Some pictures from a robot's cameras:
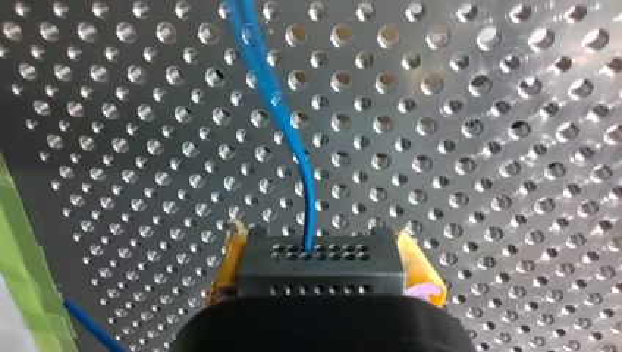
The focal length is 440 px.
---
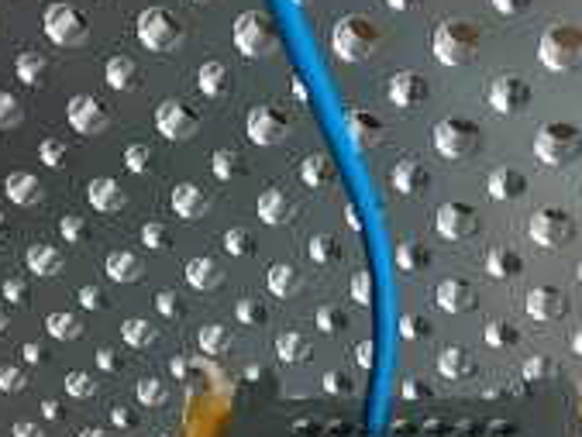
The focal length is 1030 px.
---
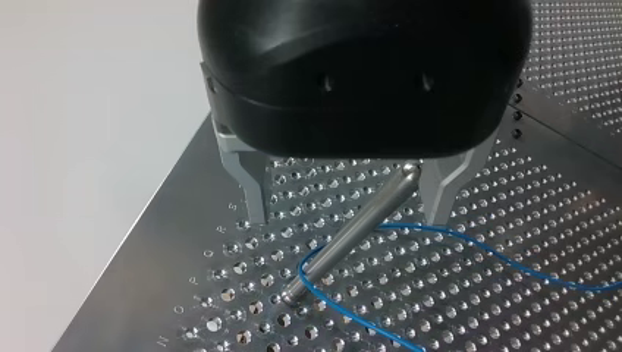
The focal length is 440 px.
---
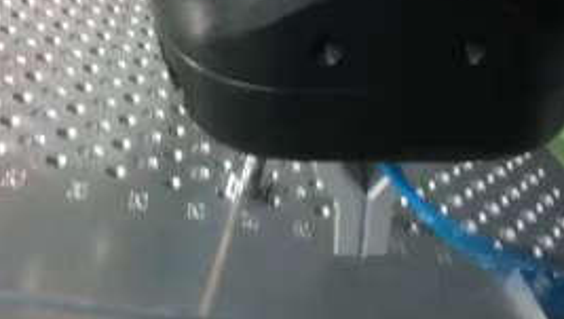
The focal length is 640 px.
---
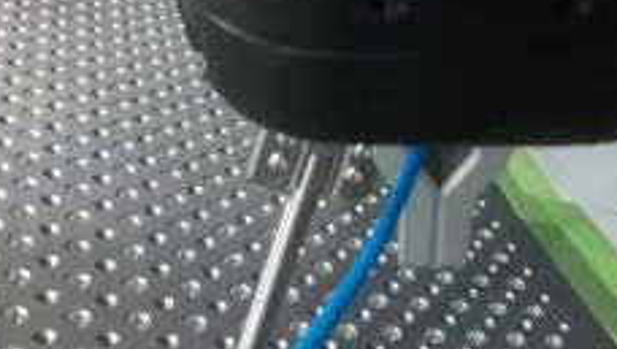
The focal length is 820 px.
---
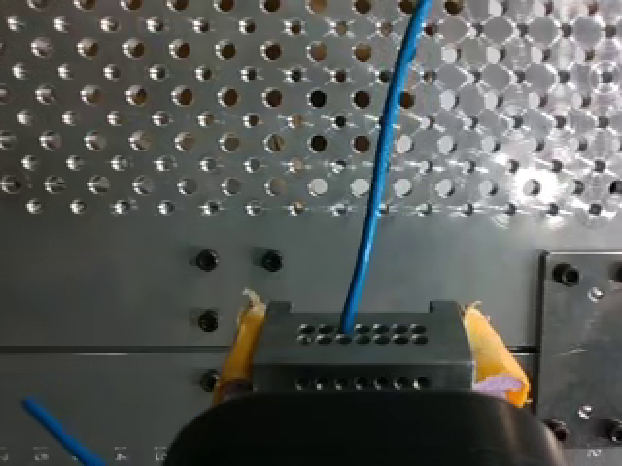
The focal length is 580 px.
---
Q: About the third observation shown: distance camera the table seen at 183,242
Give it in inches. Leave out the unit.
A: 11.5
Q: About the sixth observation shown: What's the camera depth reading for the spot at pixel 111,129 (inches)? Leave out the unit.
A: 10.7
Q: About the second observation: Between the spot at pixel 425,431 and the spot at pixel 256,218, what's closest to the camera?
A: spot at pixel 425,431
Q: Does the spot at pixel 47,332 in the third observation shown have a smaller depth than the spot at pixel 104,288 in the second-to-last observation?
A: Yes.
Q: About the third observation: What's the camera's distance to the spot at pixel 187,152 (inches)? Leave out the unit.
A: 12.9
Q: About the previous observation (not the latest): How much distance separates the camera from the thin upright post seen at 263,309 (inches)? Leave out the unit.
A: 8.7
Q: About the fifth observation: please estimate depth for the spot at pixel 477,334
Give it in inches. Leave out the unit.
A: 13.6
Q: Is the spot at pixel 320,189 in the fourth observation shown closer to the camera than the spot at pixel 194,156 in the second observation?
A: No.
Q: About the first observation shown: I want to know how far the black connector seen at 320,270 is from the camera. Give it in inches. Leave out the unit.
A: 4.3
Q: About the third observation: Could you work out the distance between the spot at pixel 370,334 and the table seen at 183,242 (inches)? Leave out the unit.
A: 5.6
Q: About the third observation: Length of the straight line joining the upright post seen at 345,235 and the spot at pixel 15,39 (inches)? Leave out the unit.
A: 11.4
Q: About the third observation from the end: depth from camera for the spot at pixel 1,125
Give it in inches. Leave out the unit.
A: 9.5
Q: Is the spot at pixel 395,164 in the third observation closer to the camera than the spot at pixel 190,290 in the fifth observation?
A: No.
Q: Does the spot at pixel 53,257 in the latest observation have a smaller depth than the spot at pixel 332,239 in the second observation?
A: No.
